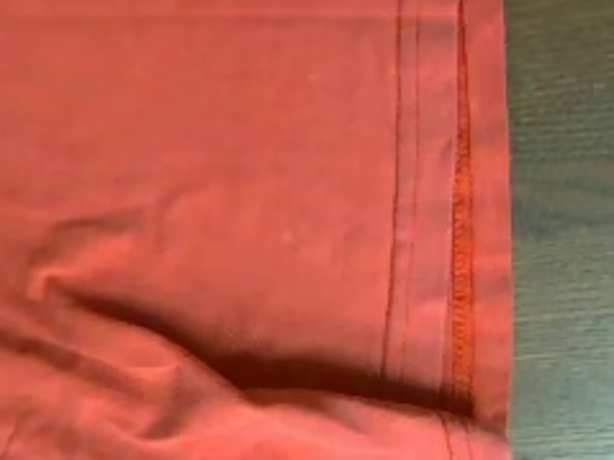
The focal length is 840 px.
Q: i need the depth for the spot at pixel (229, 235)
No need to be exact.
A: Roughly 29 centimetres.
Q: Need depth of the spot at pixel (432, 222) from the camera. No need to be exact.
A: Roughly 28 centimetres.
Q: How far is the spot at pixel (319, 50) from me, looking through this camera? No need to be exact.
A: Roughly 28 centimetres.
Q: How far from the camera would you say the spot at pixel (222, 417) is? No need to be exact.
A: Roughly 28 centimetres.
